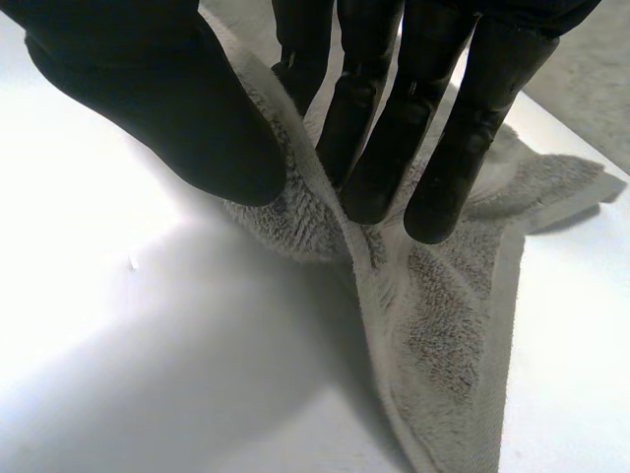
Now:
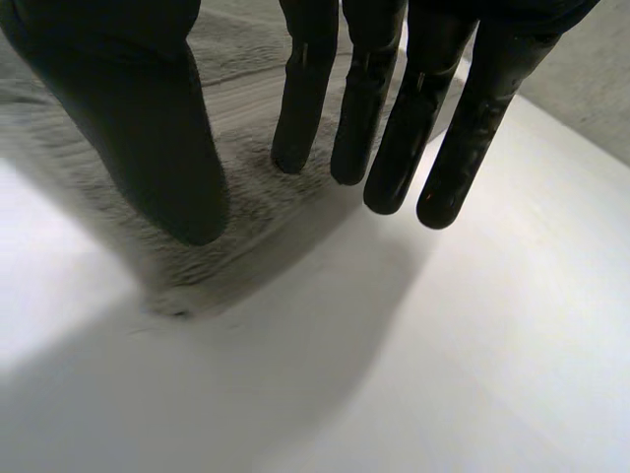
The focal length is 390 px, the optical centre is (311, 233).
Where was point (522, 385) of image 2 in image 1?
out of view
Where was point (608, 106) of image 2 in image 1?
out of view
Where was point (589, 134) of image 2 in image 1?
out of view
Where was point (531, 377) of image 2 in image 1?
out of view
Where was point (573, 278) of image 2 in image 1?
out of view
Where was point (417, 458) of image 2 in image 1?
out of view
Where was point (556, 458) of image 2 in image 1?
out of view
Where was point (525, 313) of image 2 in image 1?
out of view
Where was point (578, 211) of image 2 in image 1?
out of view
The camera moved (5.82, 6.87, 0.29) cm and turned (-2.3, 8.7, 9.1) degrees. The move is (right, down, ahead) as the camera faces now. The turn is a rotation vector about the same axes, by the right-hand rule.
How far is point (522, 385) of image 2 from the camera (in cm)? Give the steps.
Same point in image 1: out of view, so can't triangulate
Depth by eye ≈ 15.2 cm
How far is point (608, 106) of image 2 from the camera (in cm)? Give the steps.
Same point in image 1: out of view, so can't triangulate
Depth by eye ≈ 51.6 cm
